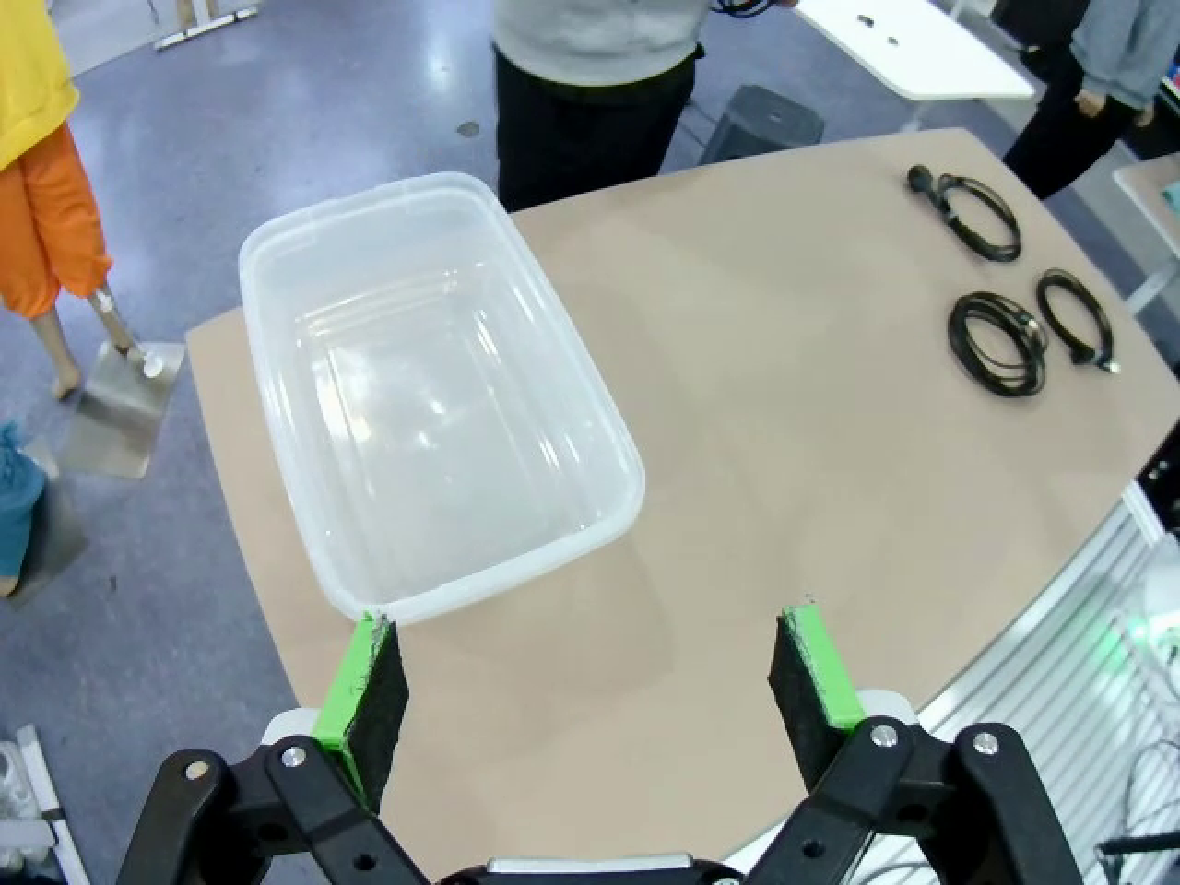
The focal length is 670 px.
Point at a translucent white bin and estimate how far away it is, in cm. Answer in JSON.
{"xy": [456, 452], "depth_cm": 51.7}
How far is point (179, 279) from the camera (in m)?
1.61
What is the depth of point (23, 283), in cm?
104.9
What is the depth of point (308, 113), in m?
1.96
